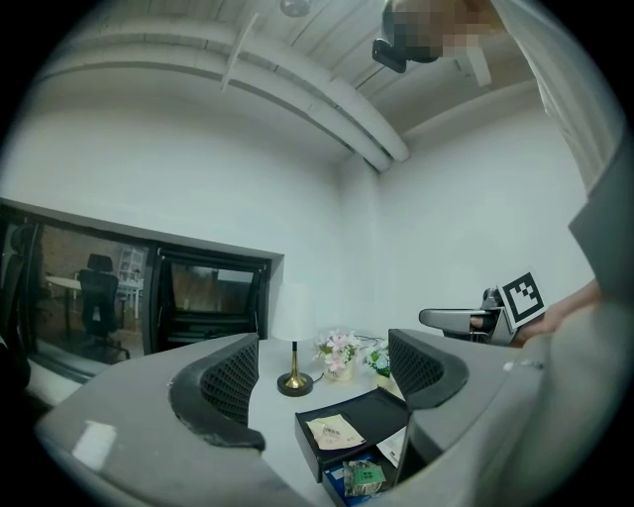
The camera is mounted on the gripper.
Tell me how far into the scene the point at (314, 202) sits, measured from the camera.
1359 mm

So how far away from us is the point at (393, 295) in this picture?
1195 mm

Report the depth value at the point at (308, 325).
444 mm

